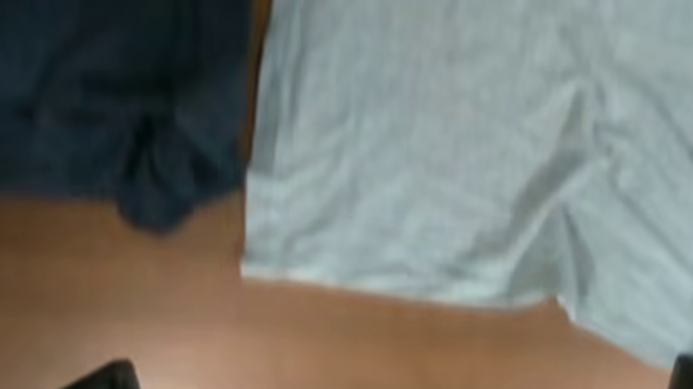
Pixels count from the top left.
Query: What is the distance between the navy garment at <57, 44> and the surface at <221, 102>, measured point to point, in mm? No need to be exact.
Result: 104mm
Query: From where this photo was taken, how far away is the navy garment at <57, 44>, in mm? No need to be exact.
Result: 336mm
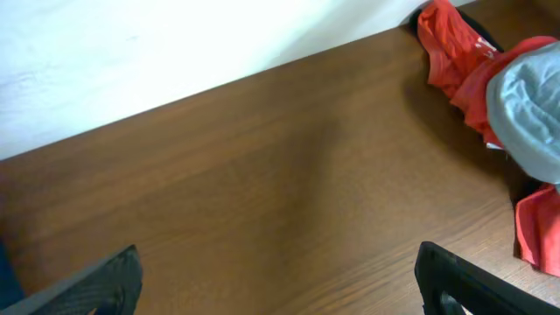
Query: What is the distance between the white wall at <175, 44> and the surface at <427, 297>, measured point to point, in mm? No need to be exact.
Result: 431mm
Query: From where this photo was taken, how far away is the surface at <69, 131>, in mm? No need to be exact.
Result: 456mm
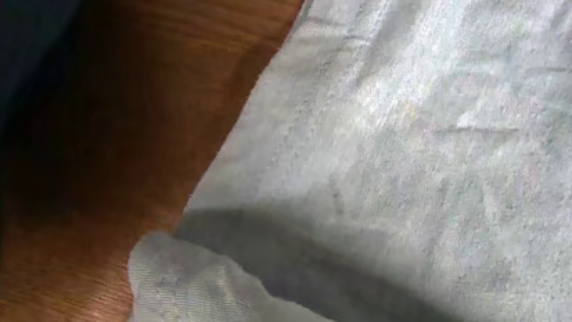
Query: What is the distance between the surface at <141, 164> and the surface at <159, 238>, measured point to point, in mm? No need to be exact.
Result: 25mm
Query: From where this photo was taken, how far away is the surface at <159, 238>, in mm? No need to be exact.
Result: 136mm
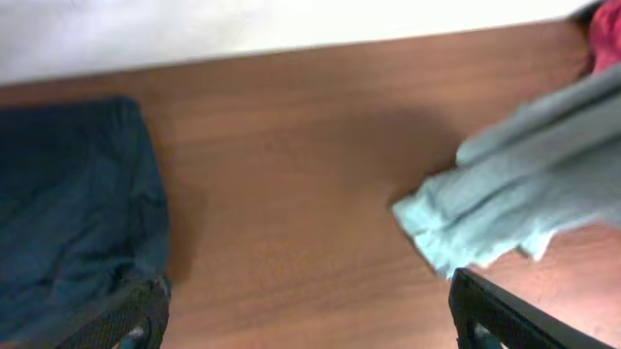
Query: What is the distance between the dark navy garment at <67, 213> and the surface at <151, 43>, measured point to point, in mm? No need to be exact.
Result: 272mm
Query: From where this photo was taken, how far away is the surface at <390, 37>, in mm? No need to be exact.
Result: 566mm
